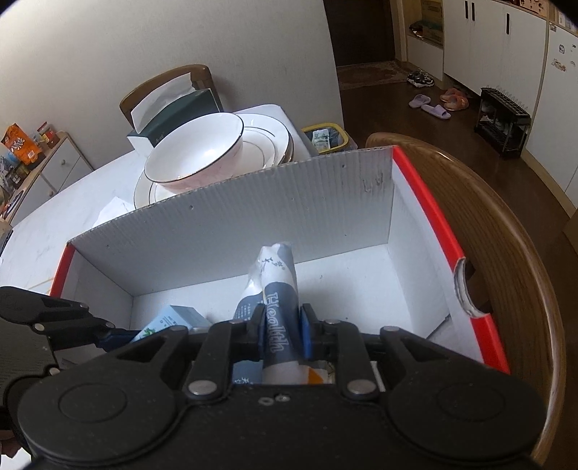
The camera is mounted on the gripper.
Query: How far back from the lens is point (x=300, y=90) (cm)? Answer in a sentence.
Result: From the lens, point (x=300, y=90) is about 105.6 cm away.
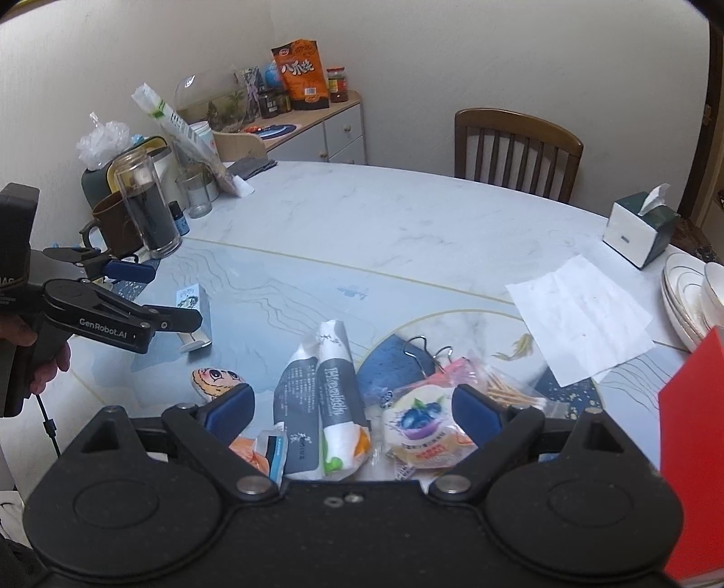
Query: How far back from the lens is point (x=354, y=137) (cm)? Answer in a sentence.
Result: From the lens, point (x=354, y=137) is about 114.2 cm away.
